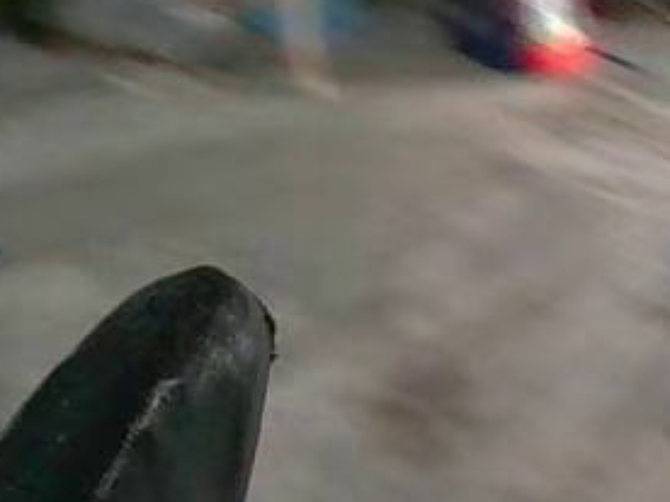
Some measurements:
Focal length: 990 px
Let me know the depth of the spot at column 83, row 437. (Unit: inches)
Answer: 3 in
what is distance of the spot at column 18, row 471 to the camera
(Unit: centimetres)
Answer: 7 cm
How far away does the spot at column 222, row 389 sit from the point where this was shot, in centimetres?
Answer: 9 cm
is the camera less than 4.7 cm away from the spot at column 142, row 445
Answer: No
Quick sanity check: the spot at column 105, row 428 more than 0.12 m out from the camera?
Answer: No
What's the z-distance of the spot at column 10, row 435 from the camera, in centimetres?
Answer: 7 cm
